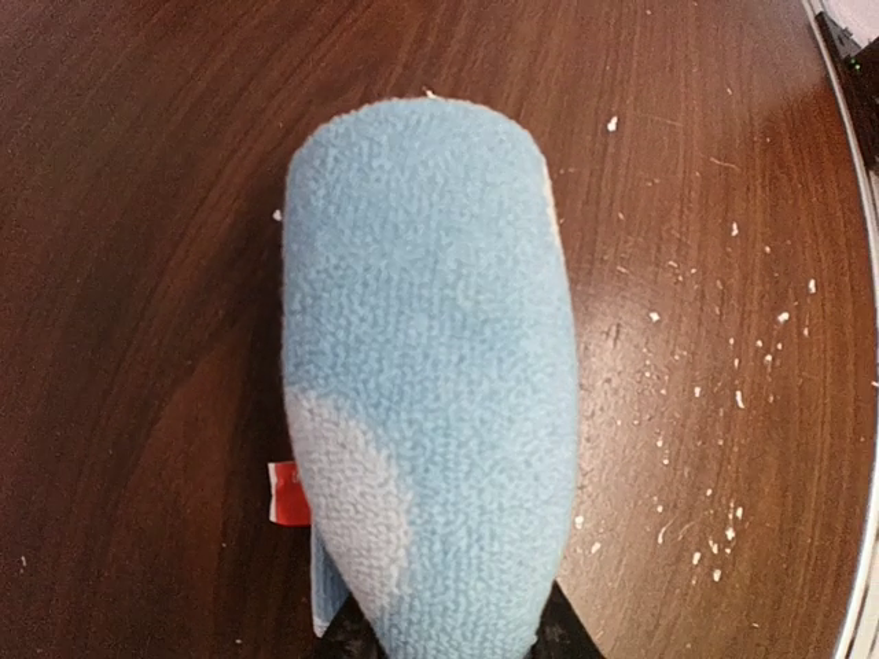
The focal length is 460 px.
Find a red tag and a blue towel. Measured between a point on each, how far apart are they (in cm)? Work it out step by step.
Red tag: at (289, 511), depth: about 10.5 cm
Blue towel: at (431, 353), depth: about 6.3 cm
Offset across the image: about 5.5 cm
Depth offset = 10.5 - 6.3 = 4.2 cm
Distance = sqrt(offset across the image^2 + depth offset^2) = sqrt(5.5^2 + 4.2^2) = 6.9 cm
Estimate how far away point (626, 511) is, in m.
0.12
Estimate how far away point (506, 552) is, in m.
0.06
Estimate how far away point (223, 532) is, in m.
0.10
